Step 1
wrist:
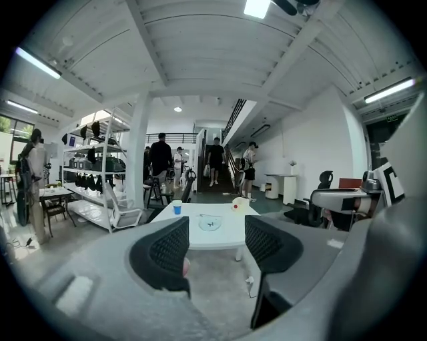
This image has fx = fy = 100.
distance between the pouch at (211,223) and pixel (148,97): 2.33 m
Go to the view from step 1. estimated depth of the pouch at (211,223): 0.53 m
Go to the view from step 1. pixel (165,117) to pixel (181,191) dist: 4.96 m
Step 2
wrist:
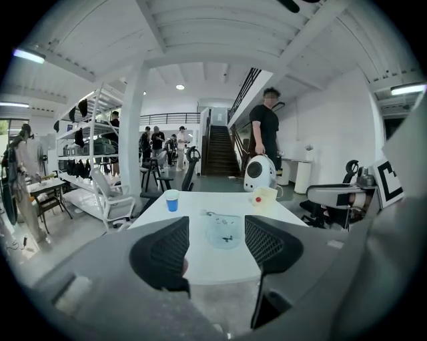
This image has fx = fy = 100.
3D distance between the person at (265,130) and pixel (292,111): 2.30 m
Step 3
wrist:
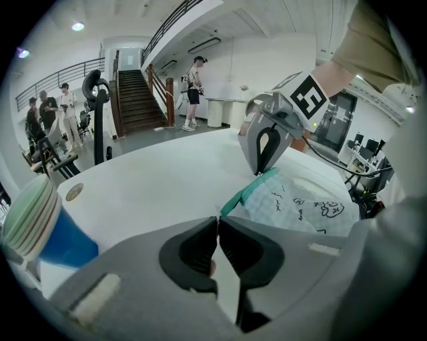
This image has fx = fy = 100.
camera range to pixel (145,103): 2.53 m
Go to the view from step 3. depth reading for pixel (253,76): 1.74 m
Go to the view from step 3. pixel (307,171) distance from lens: 0.25 m
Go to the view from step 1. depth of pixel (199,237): 0.45 m
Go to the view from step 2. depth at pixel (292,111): 2.31 m
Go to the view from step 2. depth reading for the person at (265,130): 1.20 m
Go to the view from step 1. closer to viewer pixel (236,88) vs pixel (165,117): pixel (236,88)
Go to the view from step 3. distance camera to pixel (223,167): 0.23 m
